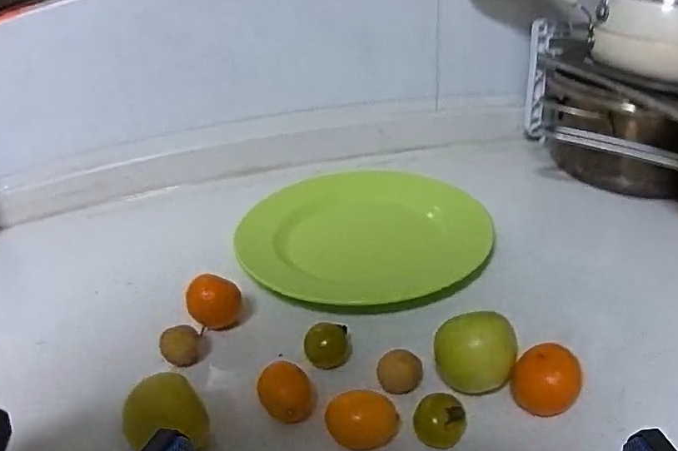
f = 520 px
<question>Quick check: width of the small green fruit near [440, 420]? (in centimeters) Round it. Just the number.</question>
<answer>3</answer>
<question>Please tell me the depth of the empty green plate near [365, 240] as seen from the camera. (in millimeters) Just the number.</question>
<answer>446</answer>
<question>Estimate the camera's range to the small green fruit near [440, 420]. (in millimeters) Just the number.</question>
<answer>261</answer>
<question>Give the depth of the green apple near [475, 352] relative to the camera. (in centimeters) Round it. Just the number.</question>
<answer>28</answer>
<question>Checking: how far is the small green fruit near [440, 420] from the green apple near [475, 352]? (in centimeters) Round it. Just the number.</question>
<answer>4</answer>
